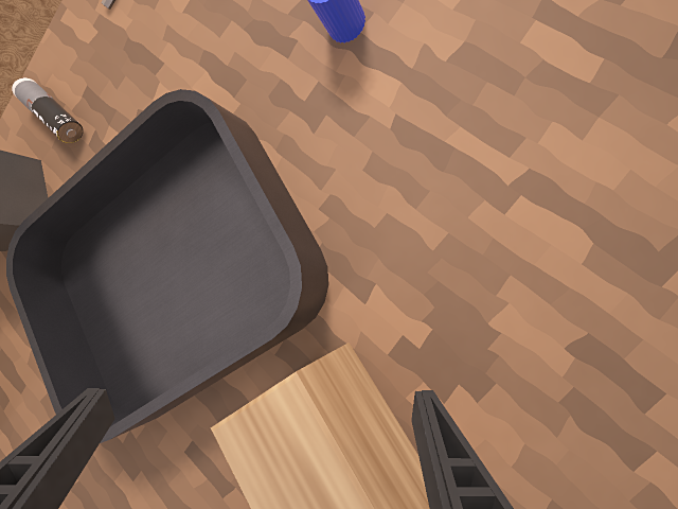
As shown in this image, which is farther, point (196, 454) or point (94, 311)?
point (94, 311)

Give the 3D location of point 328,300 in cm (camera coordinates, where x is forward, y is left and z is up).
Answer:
(18.1, 0.5, -2.1)

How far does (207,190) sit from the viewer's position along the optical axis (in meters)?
0.202

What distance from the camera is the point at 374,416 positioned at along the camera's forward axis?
15.2 cm

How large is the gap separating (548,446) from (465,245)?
0.081 metres

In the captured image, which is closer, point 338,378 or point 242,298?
point 338,378

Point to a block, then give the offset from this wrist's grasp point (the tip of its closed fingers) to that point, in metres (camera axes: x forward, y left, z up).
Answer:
(322, 443), offset (0.013, -0.016, -0.017)

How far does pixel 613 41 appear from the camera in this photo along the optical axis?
14.8 centimetres

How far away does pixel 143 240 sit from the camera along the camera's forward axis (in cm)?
21.4

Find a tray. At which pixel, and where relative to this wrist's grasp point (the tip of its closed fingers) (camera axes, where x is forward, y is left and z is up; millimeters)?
(163, 263), offset (102, 71, 35)

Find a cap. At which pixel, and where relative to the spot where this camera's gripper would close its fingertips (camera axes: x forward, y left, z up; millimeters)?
(340, 18), offset (59, -21, 138)

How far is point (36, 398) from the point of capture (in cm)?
24.1

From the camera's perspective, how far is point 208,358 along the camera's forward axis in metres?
0.198

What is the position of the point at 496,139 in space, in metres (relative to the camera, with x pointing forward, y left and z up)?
(0.160, -0.063, 0.046)

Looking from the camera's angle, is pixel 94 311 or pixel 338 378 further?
pixel 94 311

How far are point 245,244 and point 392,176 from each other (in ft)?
0.252

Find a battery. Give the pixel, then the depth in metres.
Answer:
(48, 110), 0.227 metres

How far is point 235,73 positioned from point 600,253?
18.2 centimetres

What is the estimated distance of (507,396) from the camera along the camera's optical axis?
0.509 ft

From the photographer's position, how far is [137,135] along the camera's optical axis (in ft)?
0.617

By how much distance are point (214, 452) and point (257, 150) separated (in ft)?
0.488
